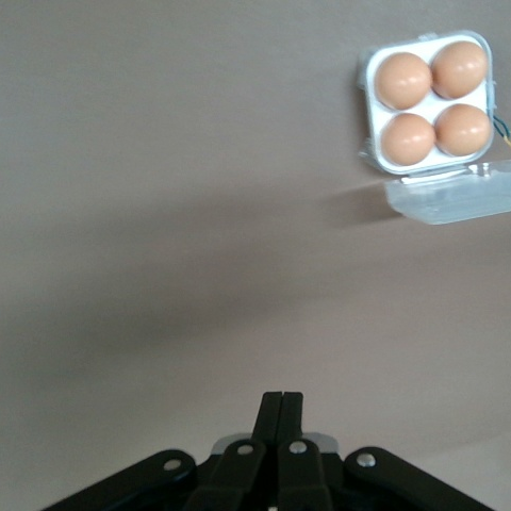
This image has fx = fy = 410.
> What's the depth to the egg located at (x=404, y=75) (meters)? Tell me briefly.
0.305 meters, roughly.
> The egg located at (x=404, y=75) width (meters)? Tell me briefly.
Something like 0.041 meters.
